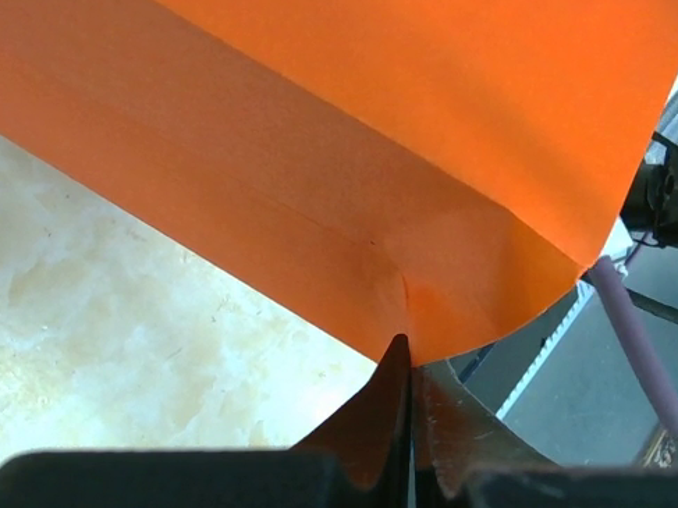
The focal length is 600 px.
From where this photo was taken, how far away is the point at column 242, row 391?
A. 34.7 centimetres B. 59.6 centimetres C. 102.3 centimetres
A
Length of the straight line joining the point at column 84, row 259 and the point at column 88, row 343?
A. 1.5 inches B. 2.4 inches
A
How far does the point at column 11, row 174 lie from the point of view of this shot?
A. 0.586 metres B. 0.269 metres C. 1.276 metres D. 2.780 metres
B
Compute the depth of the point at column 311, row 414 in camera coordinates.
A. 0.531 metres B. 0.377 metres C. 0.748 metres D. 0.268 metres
B
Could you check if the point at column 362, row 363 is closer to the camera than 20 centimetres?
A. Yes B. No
B
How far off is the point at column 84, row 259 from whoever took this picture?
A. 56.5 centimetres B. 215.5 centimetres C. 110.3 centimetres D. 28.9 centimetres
D
